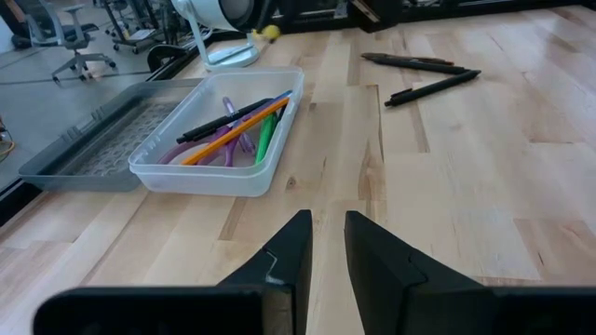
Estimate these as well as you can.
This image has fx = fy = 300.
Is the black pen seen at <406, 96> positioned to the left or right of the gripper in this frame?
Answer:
right
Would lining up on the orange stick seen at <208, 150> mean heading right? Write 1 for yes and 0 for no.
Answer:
0
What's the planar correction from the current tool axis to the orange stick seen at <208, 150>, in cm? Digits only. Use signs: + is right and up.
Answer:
[-9.9, -2.5]
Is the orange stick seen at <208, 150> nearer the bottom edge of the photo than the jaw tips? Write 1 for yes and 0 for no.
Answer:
0
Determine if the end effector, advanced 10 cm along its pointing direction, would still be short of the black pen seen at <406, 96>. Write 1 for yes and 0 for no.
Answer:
1
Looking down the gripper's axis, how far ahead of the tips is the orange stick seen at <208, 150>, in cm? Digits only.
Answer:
18.1
